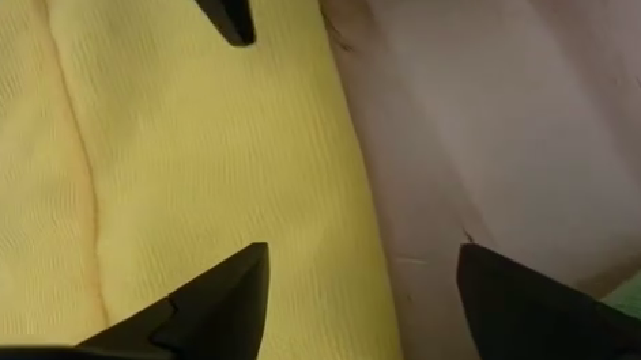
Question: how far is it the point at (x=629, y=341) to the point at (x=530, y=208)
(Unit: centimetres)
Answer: Estimated: 6.2cm.

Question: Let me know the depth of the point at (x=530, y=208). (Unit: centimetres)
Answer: 11.7cm, roughly.

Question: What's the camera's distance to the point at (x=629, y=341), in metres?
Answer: Its depth is about 0.059m.

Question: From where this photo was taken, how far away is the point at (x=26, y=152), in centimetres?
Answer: 17.1cm, roughly.

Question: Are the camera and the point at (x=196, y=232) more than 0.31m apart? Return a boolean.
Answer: False

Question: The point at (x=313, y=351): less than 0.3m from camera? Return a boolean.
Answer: True

